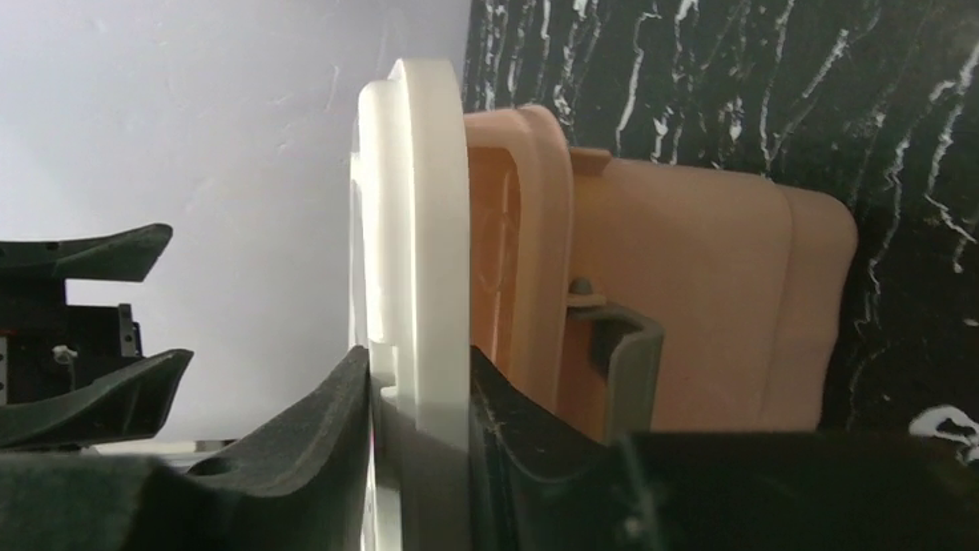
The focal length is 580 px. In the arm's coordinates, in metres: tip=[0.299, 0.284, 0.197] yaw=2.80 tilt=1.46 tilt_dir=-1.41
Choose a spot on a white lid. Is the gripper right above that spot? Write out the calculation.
White lid: at (407, 151)
Spot straight below the gripper: (545, 349)
Error right in the picture ≈ 0.043 m (as if seen from straight overhead; perspective puts the point's pixel left of the landing spot)
Error up in the picture ≈ 0.035 m
Picture right, in the arm's axes = (cos(yaw), sin(yaw)) = (cos(2.80), sin(2.80)) = (-0.942, 0.335)
Picture up, in the arm's axes = (-sin(yaw), cos(yaw)) = (-0.335, -0.942)
Move = error right × picture right + error up × picture up = 0.043 × (-0.942, 0.335) + 0.035 × (-0.335, -0.942) = (-0.052, -0.019) m
Goal = tip + move = (0.299, 0.284) + (-0.052, -0.019) = (0.247, 0.265) m
Distance to move = √((-0.052)² + (-0.019)²) = 0.055 m
Lined up (within 0.02 m)? 0.055 ≥ 0.02, so no
